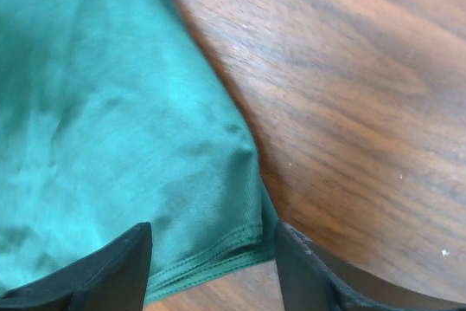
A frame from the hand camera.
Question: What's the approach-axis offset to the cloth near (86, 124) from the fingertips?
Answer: About 2.8 in, forward only.

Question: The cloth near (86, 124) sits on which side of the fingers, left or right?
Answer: I'd say left.

